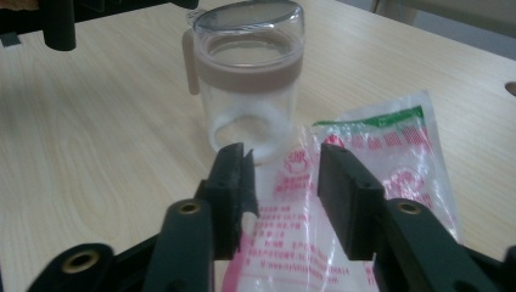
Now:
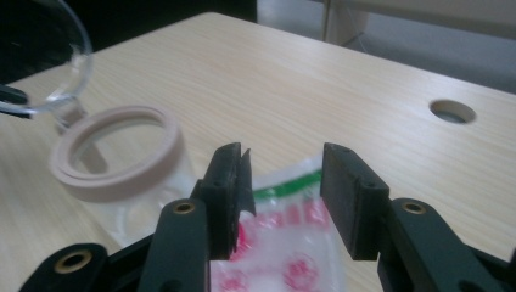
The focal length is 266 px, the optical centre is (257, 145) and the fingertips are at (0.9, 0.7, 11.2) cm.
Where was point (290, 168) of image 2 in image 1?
[385, 105]
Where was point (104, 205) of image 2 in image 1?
[226, 93]
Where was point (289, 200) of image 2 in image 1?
[384, 131]
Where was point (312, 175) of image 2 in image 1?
[407, 112]
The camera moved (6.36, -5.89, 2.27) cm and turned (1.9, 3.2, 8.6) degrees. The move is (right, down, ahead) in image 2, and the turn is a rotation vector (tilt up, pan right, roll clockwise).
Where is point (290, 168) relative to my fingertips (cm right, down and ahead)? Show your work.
In image 1: (385, 105)
Lens distortion: small
Without the rotation = (385, 105) rotated by (-1.9, -3.2, -8.6) degrees = (360, 98)
Shift in x = 360 − 290 = 70 px
Pixels from centre = 360 − 257 = 103 px
Depth = (focal length × move right − pixels from centre × move ahead) ÷ shift = (266 × 6.36 − 103 × 2.27) ÷ 70 = (1691.76 − 233.81) ÷ 70 = 1457.95 ÷ 70 = 20.8 cm
Right of the camera = (x − centre x) × depth ÷ focal length = (290 − 257) × 20.8 ÷ 266 = 2.6 cm
Down from the camera = (y − centre y) × depth ÷ focal length = (168 − 145) × 20.8 ÷ 266 = 1.8 cm
Offset = (right, down, depth) − fingertips = (2.6, 1.8, 20.8) − (0.9, 0.7, 11.2) = (1.7, 1.1, 9.6) cm
Would the fingertips close on that exact spot? no
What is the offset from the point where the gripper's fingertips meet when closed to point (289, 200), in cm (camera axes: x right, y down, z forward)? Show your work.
In image 1: (384, 131)
Lens distortion: small
Without the rotation = (384, 131) rotated by (-1.9, -3.2, -8.6) degrees = (363, 123)
Shift in y = 123 − 200 = -77 px
Pixels from centre = 123 − 145 = -22 px
Depth = (focal length × move down − pixels from centre × move ahead) ÷ shift = (266 × (-5.89) − (-22) × 2.27) ÷ (-77) = (-1566.74 − (-49.94)) ÷ (-77) = -1516.8 ÷ (-77) = 19.7 cm
Right of the camera = (x − centre x) × depth ÷ focal length = (289 − 257) × 19.7 ÷ 266 = 2.4 cm
Down from the camera = (y − centre y) × depth ÷ focal length = (200 − 145) × 19.7 ÷ 266 = 4.1 cm
Offset = (right, down, depth) − fingertips = (2.4, 4.1, 19.7) − (0.9, 0.7, 11.2) = (1.5, 3.4, 8.5) cm
Would the fingertips close on that exact spot? no
